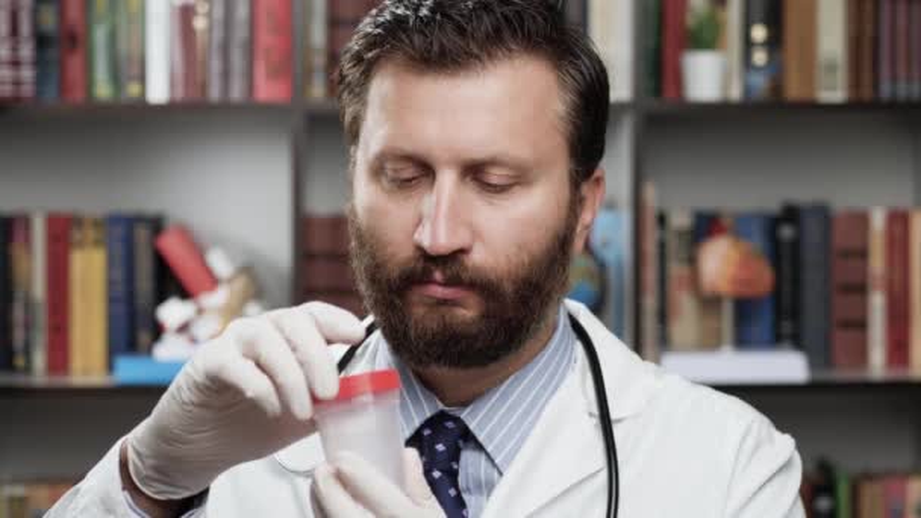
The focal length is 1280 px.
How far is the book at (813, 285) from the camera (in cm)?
244.9
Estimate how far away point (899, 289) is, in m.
2.455
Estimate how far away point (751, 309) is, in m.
2.482
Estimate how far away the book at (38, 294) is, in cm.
240.0
